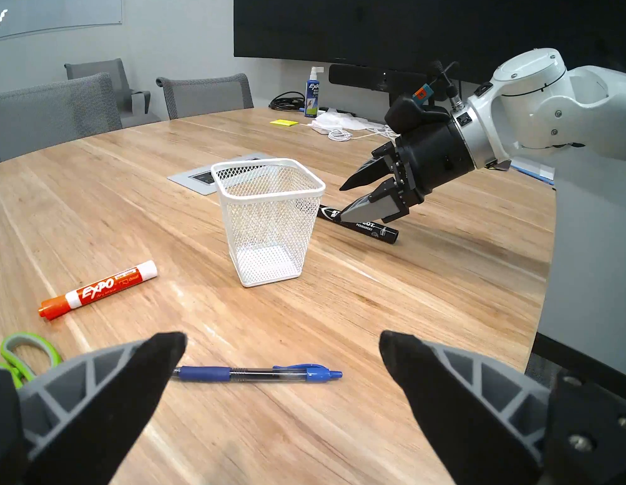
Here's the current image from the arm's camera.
The direct distance between the blue pen near (255,373) and the spot at (291,137) works out to 31 inches.
The blue pen near (255,373) is at a depth of 9 inches.
From the viewpoint of this photo, the spot at (291,137) is 35 inches away.
